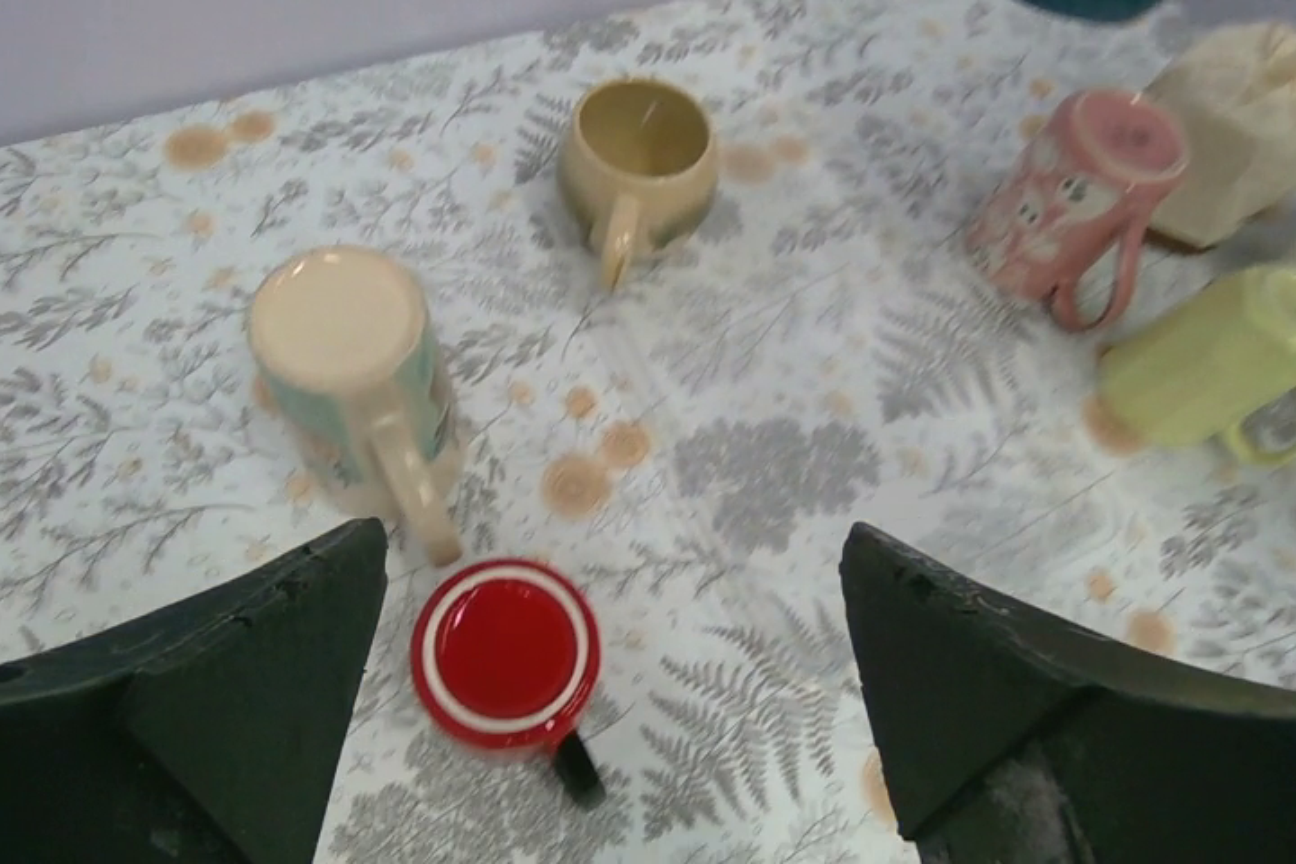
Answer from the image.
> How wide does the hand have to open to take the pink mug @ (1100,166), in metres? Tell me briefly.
The width of the pink mug @ (1100,166) is 0.090 m.
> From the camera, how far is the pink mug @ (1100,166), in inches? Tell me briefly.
The pink mug @ (1100,166) has a depth from the camera of 17.8 in.
